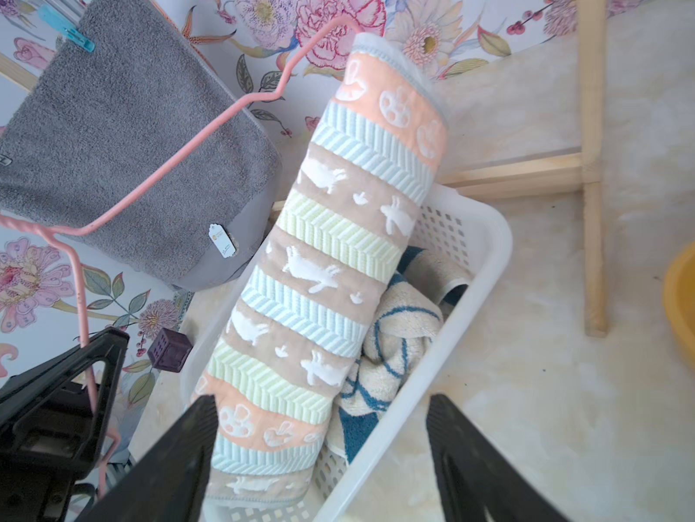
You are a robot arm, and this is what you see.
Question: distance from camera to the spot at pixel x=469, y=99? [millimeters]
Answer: About 427 mm

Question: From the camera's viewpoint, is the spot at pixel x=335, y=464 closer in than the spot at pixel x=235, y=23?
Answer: Yes

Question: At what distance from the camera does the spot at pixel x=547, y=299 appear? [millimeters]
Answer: About 284 mm

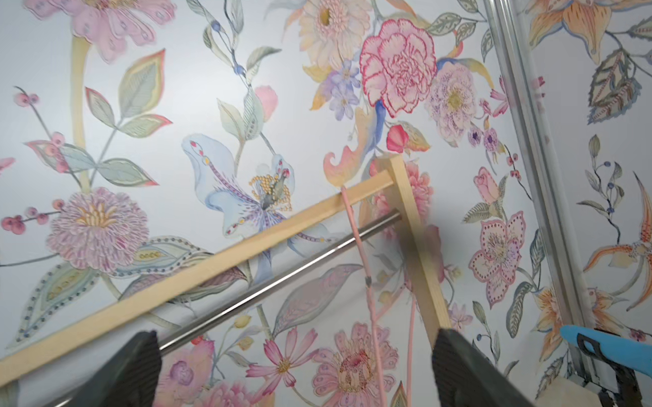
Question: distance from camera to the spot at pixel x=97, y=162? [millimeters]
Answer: About 375 mm

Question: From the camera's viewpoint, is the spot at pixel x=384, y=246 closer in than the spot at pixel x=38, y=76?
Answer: No

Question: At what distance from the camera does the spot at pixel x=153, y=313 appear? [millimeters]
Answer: About 421 mm

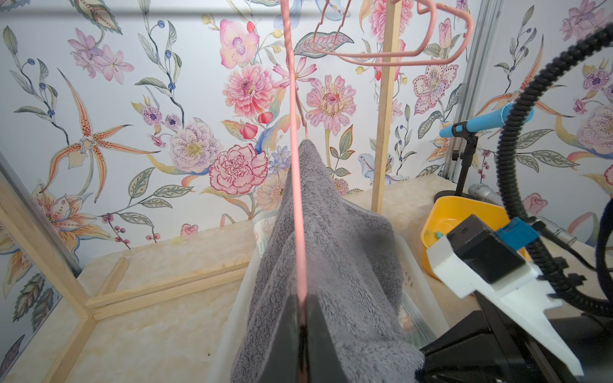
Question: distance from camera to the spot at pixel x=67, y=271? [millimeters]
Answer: About 358 mm

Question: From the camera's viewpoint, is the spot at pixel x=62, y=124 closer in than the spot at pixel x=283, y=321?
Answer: No

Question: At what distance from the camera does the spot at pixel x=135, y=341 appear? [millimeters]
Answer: About 363 mm

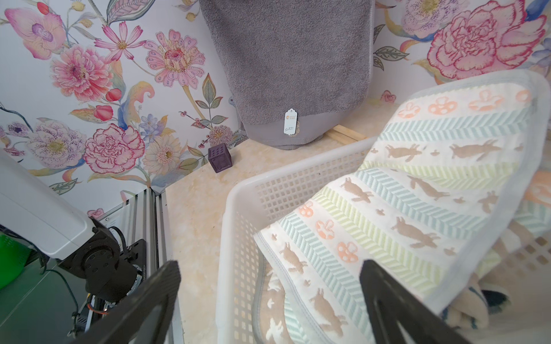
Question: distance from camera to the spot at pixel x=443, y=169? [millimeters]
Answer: About 251 mm

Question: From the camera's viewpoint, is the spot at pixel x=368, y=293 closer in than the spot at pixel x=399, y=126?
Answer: Yes

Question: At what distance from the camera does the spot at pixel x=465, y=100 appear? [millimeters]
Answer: About 250 mm

